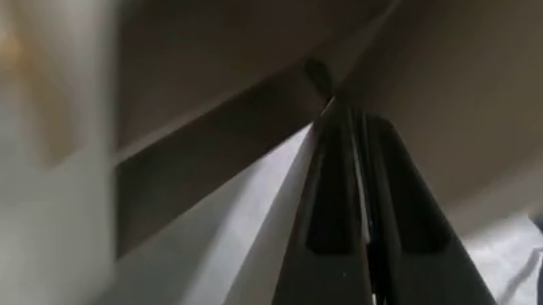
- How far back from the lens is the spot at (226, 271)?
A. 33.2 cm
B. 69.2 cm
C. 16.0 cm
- B. 69.2 cm
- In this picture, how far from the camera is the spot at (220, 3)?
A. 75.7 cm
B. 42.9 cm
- B. 42.9 cm
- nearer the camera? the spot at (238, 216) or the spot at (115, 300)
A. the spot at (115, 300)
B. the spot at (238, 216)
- A. the spot at (115, 300)
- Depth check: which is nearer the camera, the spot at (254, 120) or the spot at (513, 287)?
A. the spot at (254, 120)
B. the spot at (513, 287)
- A. the spot at (254, 120)
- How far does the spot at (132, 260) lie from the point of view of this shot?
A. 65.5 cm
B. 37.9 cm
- A. 65.5 cm
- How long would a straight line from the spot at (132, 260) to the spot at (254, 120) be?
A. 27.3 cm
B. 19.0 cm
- A. 27.3 cm
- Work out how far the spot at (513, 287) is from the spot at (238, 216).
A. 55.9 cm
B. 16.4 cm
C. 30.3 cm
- A. 55.9 cm
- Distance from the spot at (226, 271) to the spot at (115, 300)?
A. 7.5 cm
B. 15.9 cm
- B. 15.9 cm
